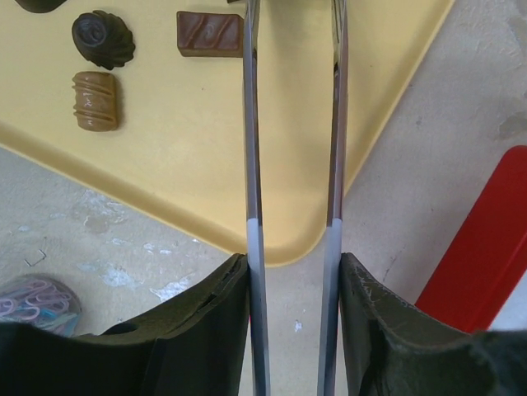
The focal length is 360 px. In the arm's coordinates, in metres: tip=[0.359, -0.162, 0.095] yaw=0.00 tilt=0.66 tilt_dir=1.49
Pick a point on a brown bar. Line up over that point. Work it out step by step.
Brown bar: at (210, 32)
Spot straight below the gripper: (293, 220)
Error right in the picture ~ -0.043 m
Error up in the picture ~ 0.105 m
Picture right, in the arm's axes = (cos(yaw), sin(yaw)) = (cos(0.00), sin(0.00)) = (1.000, 0.000)
Picture up, in the arm's axes = (-sin(yaw), cos(yaw)) = (0.000, 1.000)
Move = error right * picture right + error up * picture up = -0.043 * (1.000, 0.000) + 0.105 * (0.000, 1.000) = (-0.043, 0.105) m
New position = tip + move = (0.359, -0.162) + (-0.043, 0.105) = (0.316, -0.057) m
Length of the move = sqrt((-0.043)**2 + 0.105**2) = 0.113 m
Lined up before the move (within 0.02 m)? 0.113 >= 0.02, so no
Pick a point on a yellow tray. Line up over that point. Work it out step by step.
Yellow tray: at (164, 164)
Spot straight below the gripper: (293, 220)
Error right in the picture ~ -0.078 m
Error up in the picture ~ 0.035 m
Picture right, in the arm's axes = (cos(yaw), sin(yaw)) = (cos(0.00), sin(0.00)) = (1.000, 0.000)
Picture up, in the arm's axes = (-sin(yaw), cos(yaw)) = (0.000, 1.000)
Move = error right * picture right + error up * picture up = -0.078 * (1.000, 0.000) + 0.035 * (0.000, 1.000) = (-0.078, 0.035) m
New position = tip + move = (0.359, -0.162) + (-0.078, 0.035) = (0.281, -0.127) m
Length of the move = sqrt((-0.078)**2 + 0.035**2) = 0.085 m
Lined up before the move (within 0.02 m)? 0.085 >= 0.02, so no
